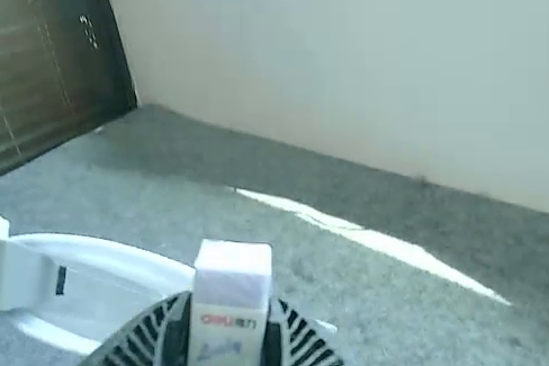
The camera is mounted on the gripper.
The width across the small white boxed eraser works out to 1.7 centimetres.
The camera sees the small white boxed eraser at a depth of 11.6 centimetres.
